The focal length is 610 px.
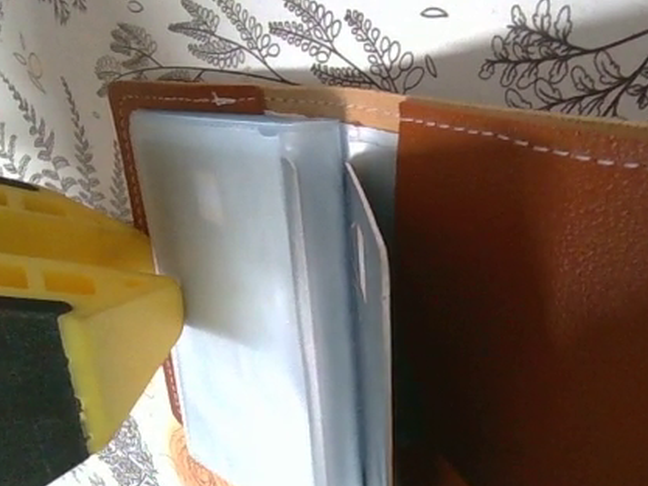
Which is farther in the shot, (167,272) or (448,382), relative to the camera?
(167,272)

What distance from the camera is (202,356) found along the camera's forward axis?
15.2 cm

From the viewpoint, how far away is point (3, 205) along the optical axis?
0.534 ft

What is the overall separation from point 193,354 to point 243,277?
1.50 inches

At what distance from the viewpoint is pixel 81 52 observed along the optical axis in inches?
6.96

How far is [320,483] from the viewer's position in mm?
129

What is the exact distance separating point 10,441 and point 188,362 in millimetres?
47

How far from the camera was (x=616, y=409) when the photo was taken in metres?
0.084

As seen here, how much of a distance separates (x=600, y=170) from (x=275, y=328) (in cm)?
7.1

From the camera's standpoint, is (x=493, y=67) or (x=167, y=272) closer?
(x=493, y=67)

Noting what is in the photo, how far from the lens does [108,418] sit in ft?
0.421

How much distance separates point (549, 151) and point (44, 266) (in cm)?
10.4

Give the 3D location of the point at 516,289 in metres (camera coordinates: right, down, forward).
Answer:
(0.030, 0.007, 0.092)

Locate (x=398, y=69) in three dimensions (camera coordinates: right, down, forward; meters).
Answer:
(0.013, -0.030, 0.106)

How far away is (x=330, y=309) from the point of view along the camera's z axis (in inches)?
4.60

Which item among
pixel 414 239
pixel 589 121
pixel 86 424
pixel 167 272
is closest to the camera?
pixel 589 121

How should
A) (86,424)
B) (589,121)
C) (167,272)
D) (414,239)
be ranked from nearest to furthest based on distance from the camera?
(589,121) < (414,239) < (86,424) < (167,272)

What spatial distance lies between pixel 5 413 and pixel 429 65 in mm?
100

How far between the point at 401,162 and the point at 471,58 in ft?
0.065

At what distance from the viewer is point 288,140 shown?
109 mm

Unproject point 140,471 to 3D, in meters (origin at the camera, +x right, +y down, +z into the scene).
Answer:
(-0.074, 0.092, 0.244)

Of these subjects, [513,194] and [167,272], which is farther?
[167,272]

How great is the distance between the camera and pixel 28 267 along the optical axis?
0.129 meters
